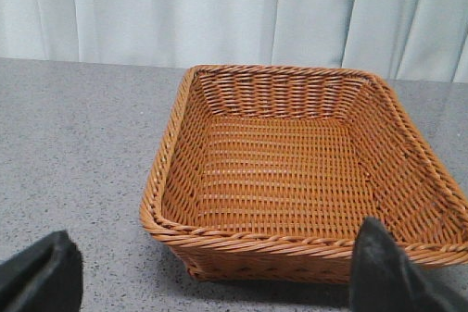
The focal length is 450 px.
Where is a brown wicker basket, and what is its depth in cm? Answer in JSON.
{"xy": [275, 161], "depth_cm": 49.5}
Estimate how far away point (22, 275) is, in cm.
8.2
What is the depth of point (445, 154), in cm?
54.5
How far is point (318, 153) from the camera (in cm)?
51.5
